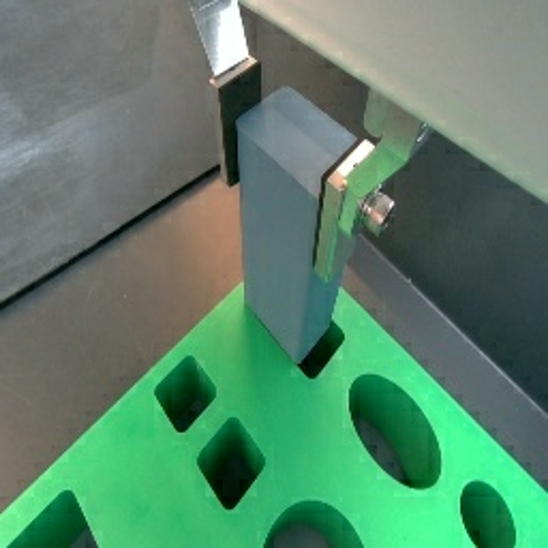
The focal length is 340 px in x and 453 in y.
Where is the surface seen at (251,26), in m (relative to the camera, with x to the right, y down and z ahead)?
(-0.018, -0.200, 0.358)

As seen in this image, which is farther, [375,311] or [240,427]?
[375,311]

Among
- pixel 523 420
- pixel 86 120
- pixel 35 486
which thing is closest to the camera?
pixel 35 486

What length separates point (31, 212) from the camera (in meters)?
0.268

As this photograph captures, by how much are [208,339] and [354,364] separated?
0.293 ft

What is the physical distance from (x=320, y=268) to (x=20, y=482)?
8.34 inches

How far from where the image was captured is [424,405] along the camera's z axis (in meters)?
0.192

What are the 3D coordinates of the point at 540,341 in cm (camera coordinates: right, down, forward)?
(19.8, 3.7, 24.0)

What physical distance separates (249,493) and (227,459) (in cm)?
4.6

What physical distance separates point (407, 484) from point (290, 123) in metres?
0.185

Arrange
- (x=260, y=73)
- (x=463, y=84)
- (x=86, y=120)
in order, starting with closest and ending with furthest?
(x=463, y=84) < (x=260, y=73) < (x=86, y=120)

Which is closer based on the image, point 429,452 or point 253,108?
point 253,108

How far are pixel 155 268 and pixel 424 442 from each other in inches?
8.87

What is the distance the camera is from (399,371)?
20.2 cm

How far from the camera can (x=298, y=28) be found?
8.7 cm

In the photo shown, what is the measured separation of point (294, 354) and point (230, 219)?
0.515 feet

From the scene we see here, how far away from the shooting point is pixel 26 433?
8.61 inches

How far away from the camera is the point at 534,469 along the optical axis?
0.227 metres

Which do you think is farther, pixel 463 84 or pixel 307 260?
pixel 307 260

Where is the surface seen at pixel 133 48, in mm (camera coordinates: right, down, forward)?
(-126, -159, 311)

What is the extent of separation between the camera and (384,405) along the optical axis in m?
0.212

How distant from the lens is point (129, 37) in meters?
0.310

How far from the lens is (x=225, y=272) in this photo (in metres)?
0.291
